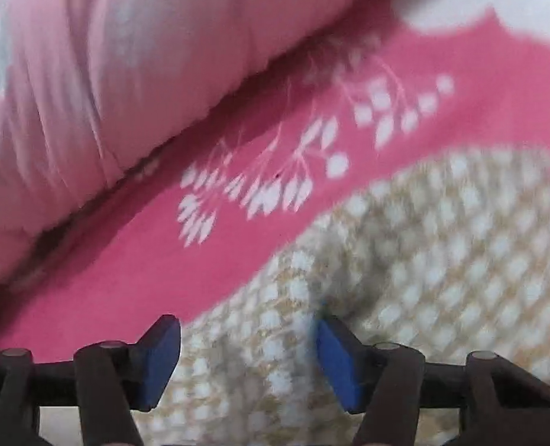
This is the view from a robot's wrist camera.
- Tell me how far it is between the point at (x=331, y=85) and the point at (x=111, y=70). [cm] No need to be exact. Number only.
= 14
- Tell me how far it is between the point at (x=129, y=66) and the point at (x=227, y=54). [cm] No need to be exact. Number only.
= 6
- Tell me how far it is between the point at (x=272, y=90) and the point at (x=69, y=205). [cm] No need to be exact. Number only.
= 19
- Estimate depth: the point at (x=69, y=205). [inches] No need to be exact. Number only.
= 13
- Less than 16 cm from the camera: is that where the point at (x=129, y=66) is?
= No
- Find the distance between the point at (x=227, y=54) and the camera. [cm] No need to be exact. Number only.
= 27
